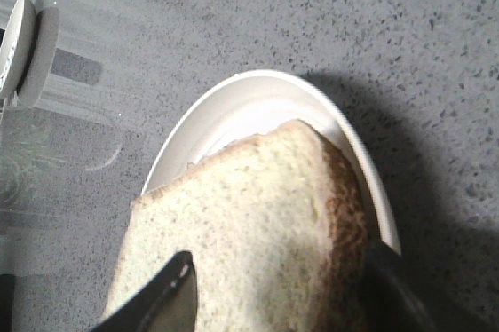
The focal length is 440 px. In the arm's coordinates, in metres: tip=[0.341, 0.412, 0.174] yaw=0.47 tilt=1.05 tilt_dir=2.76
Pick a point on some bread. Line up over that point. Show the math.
Bread: pixel (265, 213)
Spot straight below the gripper: (310, 280)
Offset right in the image ~ -0.020 m
Offset up in the image ~ 0.022 m
Image right, in the arm's axes = (cos(yaw), sin(yaw)) = (cos(0.47), sin(0.47)) = (0.892, 0.453)
Image up, in the arm's axes = (-sin(yaw), cos(yaw)) = (-0.453, 0.892)
Move = offset right * image right + offset up * image up = -0.020 * (0.892, 0.453) + 0.022 * (-0.453, 0.892) = (-0.028, 0.011) m
Goal = tip + move = (0.341, 0.412) + (-0.028, 0.011) = (0.313, 0.423) m
Distance to move = sqrt((-0.028)**2 + 0.011**2) = 0.030 m
Lined up before moving (within 0.02 m)? 0.030 >= 0.02, so no
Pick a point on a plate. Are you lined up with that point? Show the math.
Plate: pixel (250, 103)
Spot straight below the gripper: (310, 280)
Offset right in the image ~ -0.066 m
Offset up in the image ~ 0.092 m
Image right, in the arm's axes = (cos(yaw), sin(yaw)) = (cos(0.47), sin(0.47)) = (0.892, 0.453)
Image up, in the arm's axes = (-sin(yaw), cos(yaw)) = (-0.453, 0.892)
Move = offset right * image right + offset up * image up = -0.066 * (0.892, 0.453) + 0.092 * (-0.453, 0.892) = (-0.101, 0.052) m
Goal = tip + move = (0.341, 0.412) + (-0.101, 0.052) = (0.240, 0.464) m
Distance to move = sqrt((-0.101)**2 + 0.052**2) = 0.114 m
Lined up (within 0.02 m)? 0.114 >= 0.02, so no
